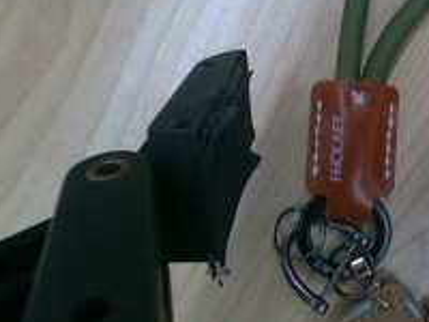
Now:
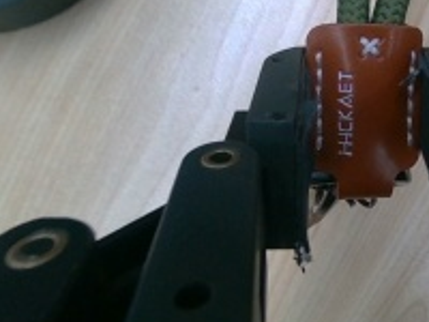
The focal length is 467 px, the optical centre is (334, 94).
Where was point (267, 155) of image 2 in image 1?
on the gripper
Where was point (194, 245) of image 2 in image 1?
on the gripper
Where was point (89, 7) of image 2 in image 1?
out of view
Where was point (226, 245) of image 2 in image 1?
on the gripper
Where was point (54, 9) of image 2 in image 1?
out of view
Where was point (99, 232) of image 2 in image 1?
out of view
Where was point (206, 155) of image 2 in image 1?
on the gripper
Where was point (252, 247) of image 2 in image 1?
on the gripper
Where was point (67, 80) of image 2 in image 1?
out of view
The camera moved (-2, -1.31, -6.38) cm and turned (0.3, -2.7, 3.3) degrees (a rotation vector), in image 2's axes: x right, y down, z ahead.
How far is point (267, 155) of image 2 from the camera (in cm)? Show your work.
Same point in image 1: it moves with the camera, so can't triangulate
Depth by eye: about 7.8 cm
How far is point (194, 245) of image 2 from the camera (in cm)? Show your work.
Same point in image 1: it moves with the camera, so can't triangulate
Depth by eye: about 5.8 cm
